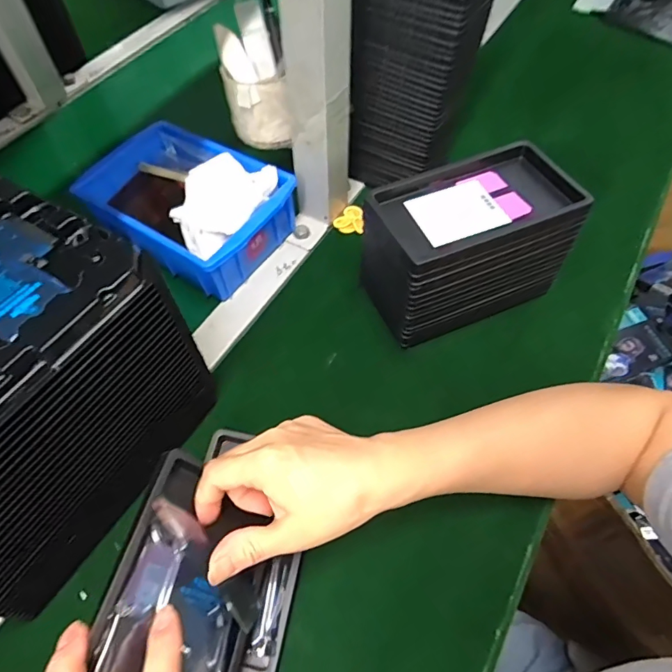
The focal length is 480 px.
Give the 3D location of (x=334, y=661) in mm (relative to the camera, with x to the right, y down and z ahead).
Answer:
(-1, 216, 306)

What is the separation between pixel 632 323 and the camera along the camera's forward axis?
71.9 cm

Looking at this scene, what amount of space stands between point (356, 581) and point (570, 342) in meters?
0.28

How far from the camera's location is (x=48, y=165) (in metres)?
0.72

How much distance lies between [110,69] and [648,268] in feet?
3.08

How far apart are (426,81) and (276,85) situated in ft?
0.46

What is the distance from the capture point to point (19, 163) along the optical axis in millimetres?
686

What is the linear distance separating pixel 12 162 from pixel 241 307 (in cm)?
46.8

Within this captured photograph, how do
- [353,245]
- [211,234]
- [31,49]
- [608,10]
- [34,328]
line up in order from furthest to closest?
[608,10], [31,49], [353,245], [211,234], [34,328]

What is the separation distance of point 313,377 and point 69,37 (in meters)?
0.67

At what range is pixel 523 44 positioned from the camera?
94.0cm

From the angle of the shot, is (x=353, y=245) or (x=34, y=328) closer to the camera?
(x=34, y=328)

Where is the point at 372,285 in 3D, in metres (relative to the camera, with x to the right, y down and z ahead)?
(0.034, -0.047, 0.453)

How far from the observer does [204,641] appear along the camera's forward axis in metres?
0.28

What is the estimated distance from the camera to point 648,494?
296mm

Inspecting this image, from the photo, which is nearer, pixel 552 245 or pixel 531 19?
pixel 552 245

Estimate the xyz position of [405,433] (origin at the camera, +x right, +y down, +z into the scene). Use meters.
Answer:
(0.046, 0.065, 0.314)

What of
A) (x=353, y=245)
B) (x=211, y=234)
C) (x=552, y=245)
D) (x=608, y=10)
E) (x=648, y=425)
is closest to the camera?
(x=648, y=425)

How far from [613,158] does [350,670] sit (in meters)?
0.72

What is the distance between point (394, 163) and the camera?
53.3 cm

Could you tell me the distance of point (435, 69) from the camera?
1.453ft

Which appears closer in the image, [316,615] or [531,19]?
[316,615]

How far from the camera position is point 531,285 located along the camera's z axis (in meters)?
0.44
